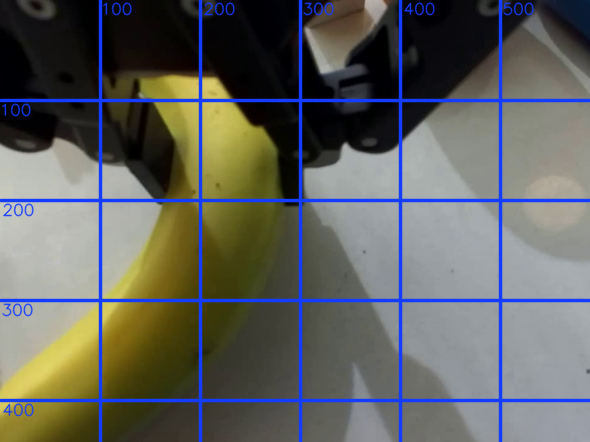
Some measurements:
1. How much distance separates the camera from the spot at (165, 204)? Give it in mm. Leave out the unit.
147
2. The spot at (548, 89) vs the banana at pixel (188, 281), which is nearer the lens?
banana at pixel (188, 281)
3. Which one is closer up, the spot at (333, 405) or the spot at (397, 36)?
spot at (397, 36)
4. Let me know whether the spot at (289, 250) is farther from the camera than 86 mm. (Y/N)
Y
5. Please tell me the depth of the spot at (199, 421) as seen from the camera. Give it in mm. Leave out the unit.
153
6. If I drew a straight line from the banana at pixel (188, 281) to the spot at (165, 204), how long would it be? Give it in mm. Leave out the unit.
28
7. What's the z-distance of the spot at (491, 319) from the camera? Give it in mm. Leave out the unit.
158
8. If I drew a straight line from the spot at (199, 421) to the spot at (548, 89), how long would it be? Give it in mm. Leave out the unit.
193
